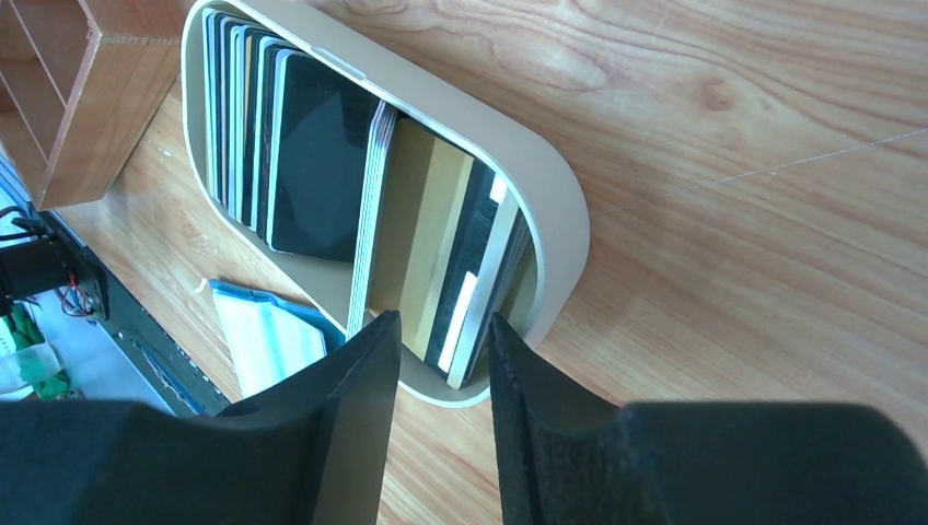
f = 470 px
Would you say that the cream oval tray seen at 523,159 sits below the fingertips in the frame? No.
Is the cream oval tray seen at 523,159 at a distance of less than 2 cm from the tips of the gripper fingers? No.
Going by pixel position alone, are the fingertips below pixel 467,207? Yes.
